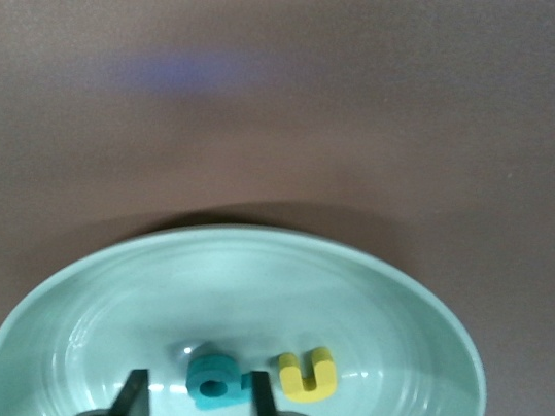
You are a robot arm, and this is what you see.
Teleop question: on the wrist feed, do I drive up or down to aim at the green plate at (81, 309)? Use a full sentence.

To line up on the green plate at (81, 309), the camera view shows the gripper should go up.

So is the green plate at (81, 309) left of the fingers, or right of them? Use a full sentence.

Measured against the claw, the green plate at (81, 309) lies left.

